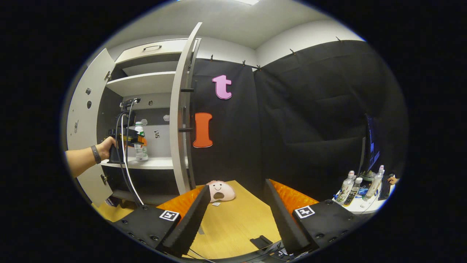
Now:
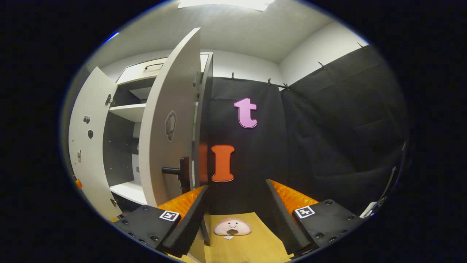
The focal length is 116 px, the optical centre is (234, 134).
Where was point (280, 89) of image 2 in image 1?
[253, 69]
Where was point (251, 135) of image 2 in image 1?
[227, 105]
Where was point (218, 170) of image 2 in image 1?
[198, 136]
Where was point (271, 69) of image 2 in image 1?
[248, 53]
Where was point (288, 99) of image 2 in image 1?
[260, 78]
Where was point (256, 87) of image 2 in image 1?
[232, 67]
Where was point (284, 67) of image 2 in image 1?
[260, 52]
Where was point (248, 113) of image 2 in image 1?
[224, 87]
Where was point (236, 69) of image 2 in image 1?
[216, 52]
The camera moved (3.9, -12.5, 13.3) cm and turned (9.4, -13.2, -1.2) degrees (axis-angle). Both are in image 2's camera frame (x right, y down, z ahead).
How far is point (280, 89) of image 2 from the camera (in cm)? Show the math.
Same point in image 1: (253, 69)
Lens distortion: too large to triangulate
Depth ≈ 106.8 cm
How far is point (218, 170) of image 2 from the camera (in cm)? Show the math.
Same point in image 1: (198, 136)
Lens distortion: too large to triangulate
Depth ≈ 77.6 cm
